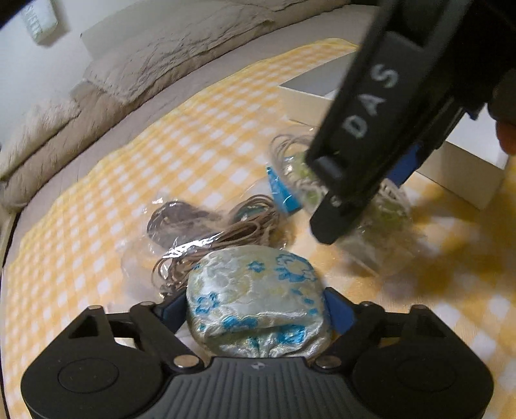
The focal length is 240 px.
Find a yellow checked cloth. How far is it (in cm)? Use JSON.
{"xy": [205, 151], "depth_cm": 31.8}
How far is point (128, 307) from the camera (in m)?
0.197
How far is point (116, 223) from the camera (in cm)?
28.6
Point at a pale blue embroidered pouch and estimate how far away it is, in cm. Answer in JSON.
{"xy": [257, 300], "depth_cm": 11.5}
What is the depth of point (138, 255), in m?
0.236
